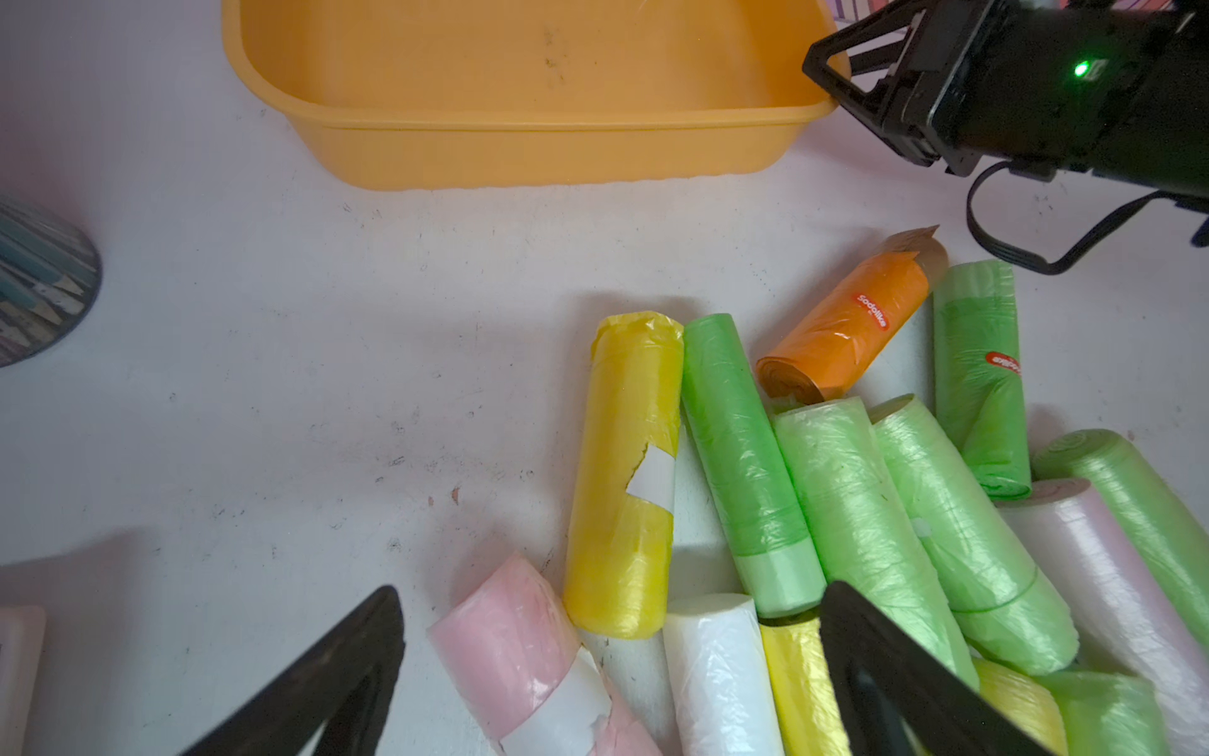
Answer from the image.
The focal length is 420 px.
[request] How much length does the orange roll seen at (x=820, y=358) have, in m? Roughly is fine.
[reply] 0.14 m.
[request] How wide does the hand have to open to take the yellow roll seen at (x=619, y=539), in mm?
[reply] 45 mm.
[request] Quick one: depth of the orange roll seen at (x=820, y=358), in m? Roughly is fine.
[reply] 0.24 m.
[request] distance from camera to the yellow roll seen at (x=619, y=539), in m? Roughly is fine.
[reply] 0.19 m.
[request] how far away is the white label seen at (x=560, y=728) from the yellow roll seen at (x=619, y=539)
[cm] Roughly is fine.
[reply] 7 cm.
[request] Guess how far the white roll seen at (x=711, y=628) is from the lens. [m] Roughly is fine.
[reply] 0.19 m.
